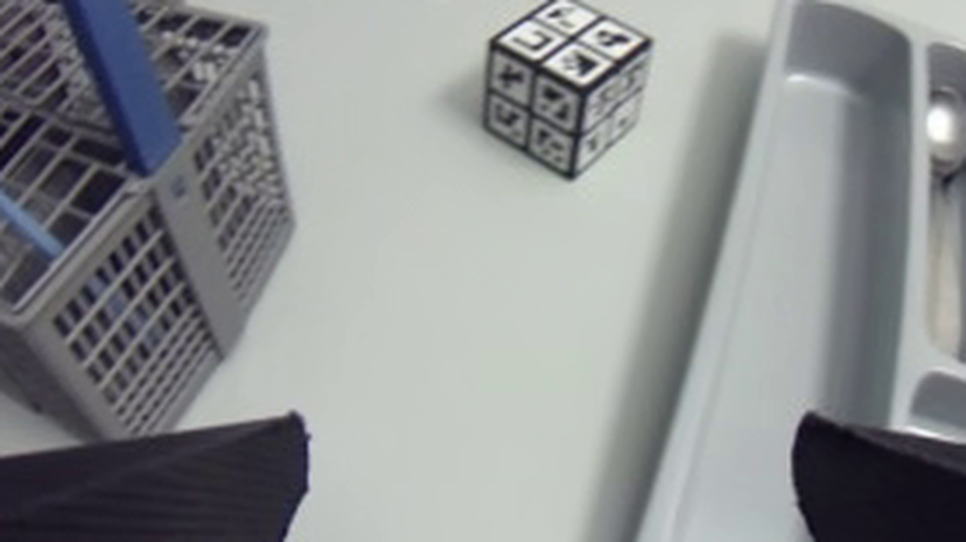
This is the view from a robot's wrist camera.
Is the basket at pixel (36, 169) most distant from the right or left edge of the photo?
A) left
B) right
B
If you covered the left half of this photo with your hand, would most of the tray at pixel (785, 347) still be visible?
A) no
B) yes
B
